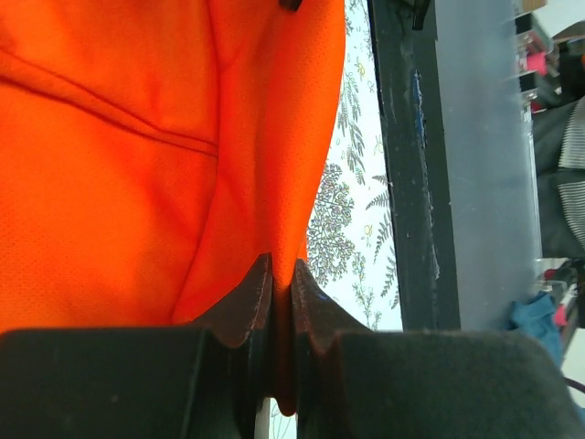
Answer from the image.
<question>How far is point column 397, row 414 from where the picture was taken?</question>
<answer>Estimated at 2.9 cm.</answer>
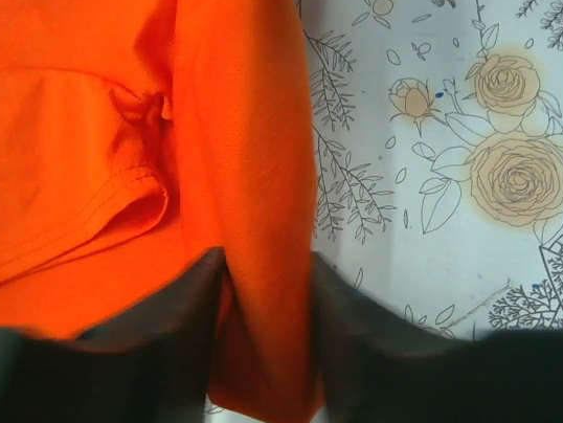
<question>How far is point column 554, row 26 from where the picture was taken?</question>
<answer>Estimated at 17.7 cm.</answer>
